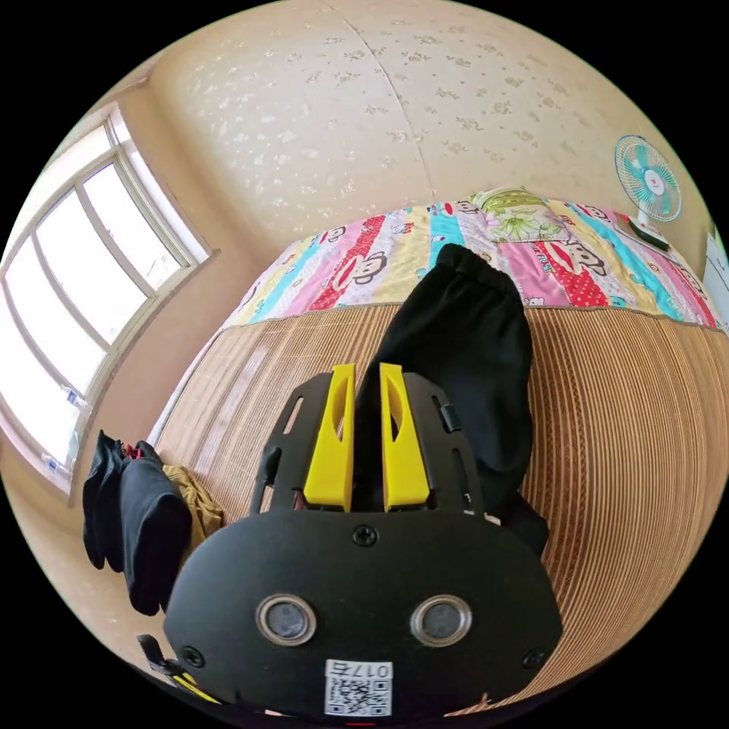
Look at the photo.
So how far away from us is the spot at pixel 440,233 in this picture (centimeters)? Looks like 56.4 centimeters.
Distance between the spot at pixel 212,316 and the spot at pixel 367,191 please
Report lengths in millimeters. Estimated: 1104 millimeters.
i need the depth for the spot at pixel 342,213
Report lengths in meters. Close to 0.894 meters.
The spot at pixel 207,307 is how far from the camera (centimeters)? Estimated at 104.2 centimeters.
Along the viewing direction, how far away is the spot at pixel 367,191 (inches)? It's roughly 30.4 inches from the lens.
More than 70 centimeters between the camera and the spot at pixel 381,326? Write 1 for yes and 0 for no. 0
